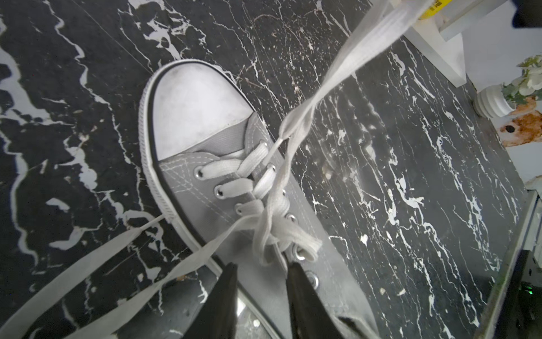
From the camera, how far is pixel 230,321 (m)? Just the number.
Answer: 0.079
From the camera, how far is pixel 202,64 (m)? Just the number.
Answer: 0.125
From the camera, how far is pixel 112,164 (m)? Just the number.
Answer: 0.126
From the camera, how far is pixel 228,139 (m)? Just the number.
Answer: 0.119
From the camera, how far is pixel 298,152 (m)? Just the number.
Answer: 0.190
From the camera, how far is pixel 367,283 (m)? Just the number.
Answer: 0.189
